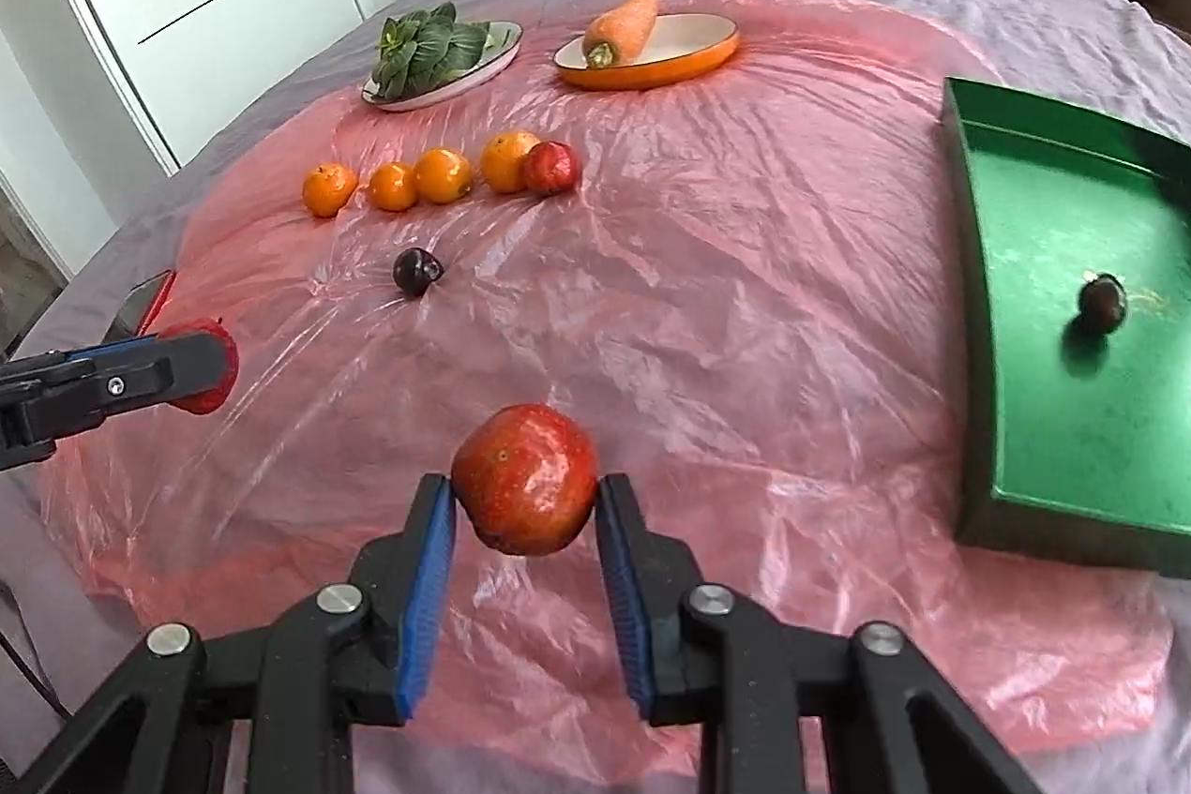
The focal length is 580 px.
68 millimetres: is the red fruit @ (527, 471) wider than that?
No

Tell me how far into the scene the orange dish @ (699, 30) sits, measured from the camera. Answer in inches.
~18.4 inches

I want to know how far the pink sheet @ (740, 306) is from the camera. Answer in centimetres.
~23.0 centimetres

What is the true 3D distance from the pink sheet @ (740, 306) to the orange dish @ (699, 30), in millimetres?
~370 millimetres

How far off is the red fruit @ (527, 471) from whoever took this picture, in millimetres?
~111 millimetres

